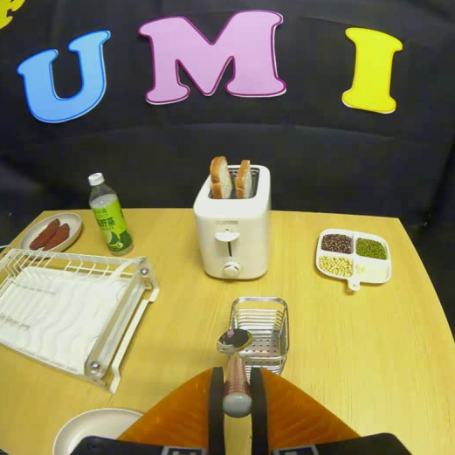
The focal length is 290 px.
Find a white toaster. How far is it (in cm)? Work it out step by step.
Location: (230, 219)
Opposite edges: (196, 222), (269, 222)
Size in the image = 269 − 196 = 73 px
True size ≈ 11.3 cm
Distance = focal length × true size ÷ size in the image = 290 × 11.3 ÷ 73 = 44.9 cm
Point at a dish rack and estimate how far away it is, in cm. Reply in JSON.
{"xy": [56, 304], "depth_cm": 46.2}
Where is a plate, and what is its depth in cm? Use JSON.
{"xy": [103, 422], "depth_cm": 29.0}
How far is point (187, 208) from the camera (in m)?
0.794
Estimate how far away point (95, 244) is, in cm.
61.4
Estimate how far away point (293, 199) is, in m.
0.769
